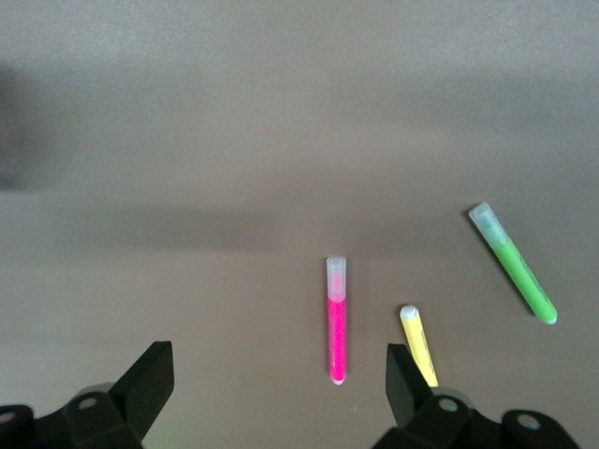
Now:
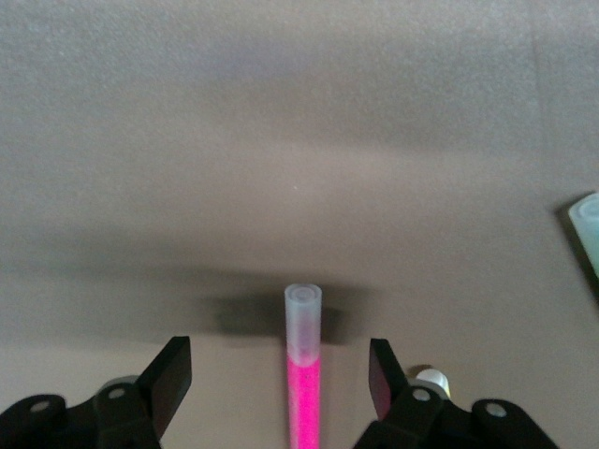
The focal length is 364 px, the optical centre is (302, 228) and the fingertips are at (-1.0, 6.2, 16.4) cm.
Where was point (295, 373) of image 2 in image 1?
[332, 307]
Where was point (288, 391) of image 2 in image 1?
[328, 318]
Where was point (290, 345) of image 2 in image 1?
[329, 290]
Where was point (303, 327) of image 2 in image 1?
[337, 279]
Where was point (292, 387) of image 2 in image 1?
[330, 316]
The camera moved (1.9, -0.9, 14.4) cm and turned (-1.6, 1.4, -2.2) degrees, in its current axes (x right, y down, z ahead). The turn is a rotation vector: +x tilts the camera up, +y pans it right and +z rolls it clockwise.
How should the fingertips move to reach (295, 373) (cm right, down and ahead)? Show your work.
Same point in image 1: (332, 307)
Lens distortion: small
With the camera's turn undone = (332, 307) rotated by (1.6, -1.4, 2.2) degrees = (320, 297)
Disparity in y = 297 - 373 = -76 px
Pixels from centre = 297 - 228 = 69 px
Depth = (focal length · move down - pixels from centre · move ahead) / disparity = (364 · (-0.9) - 69 · 14.4) / (-76) = (-327.6 - 993.6) / (-76) = -1321.2 / (-76) = 17.4 cm
Right of the camera = (x - centre x) · depth / focal length = (295 - 302) · 17.4 / 364 = -0.3 cm
Down from the camera = (y - centre y) · depth / focal length = (373 - 228) · 17.4 / 364 = 6.9 cm
From the fingertips = (right, down, depth) - fingertips = (-0.3, 6.9, 17.4) - (-1.0, 6.2, 16.4) = (0.7, 0.7, 1.0) cm
Is that point where the fingertips would close? maybe
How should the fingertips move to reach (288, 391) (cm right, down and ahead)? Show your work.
Same point in image 1: (328, 318)
Lens distortion: small
With the camera's turn undone = (328, 318) rotated by (1.6, -1.4, 2.2) degrees = (316, 308)
Disparity in y = 308 - 391 = -83 px
Pixels from centre = 308 - 228 = 80 px
Depth = (focal length · move down - pixels from centre · move ahead) / disparity = (364 · (-0.9) - 80 · 14.4) / (-83) = (-327.6 - 1152) / (-83) = -1479.6 / (-83) = 17.8 cm
Right of the camera = (x - centre x) · depth / focal length = (288 - 302) · 17.8 / 364 = -0.7 cm
Down from the camera = (y - centre y) · depth / focal length = (391 - 228) · 17.8 / 364 = 8.0 cm
From the fingertips = (right, down, depth) - fingertips = (-0.7, 8.0, 17.8) - (-1.0, 6.2, 16.4) = (0.3, 1.8, 1.4) cm
Is that point where the fingertips would close? no
